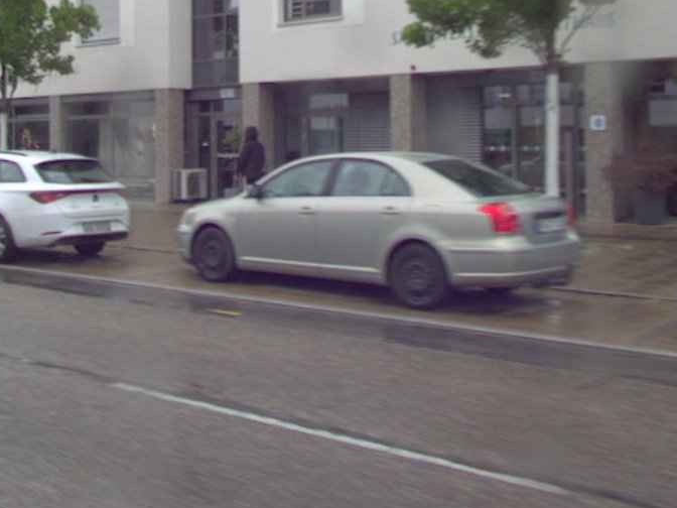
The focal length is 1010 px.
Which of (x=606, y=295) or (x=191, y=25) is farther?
(x=191, y=25)

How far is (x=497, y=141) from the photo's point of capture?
20.8 metres

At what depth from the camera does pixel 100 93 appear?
85.7 ft

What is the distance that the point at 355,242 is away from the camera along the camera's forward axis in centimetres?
1000

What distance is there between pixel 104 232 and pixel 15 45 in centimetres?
997

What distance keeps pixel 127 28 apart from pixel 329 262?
16.9 m

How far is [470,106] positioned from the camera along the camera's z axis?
21040mm

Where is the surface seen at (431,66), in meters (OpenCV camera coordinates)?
(1.87, -3.69, 20.38)

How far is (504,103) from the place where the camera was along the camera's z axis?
68.1ft

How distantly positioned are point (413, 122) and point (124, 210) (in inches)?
360

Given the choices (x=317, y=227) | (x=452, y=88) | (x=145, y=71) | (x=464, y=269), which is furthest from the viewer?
(x=145, y=71)

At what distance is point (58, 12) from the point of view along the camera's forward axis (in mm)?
21684

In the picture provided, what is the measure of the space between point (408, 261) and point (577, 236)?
66.9 inches

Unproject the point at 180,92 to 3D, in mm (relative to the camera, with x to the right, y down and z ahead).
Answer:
(-4018, -3965, 25088)

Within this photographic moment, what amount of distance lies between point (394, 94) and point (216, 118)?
19.8ft

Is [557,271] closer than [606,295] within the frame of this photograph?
Yes

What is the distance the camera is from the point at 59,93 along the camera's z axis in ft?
88.6

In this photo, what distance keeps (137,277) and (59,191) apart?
1646mm

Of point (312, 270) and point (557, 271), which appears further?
point (312, 270)

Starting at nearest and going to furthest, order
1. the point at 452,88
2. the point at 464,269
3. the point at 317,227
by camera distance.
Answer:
the point at 464,269 < the point at 317,227 < the point at 452,88

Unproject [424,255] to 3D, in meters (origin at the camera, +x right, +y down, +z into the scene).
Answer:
(0.78, 0.01, 9.51)

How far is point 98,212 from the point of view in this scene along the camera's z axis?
41.8ft

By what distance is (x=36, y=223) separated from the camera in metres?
12.3
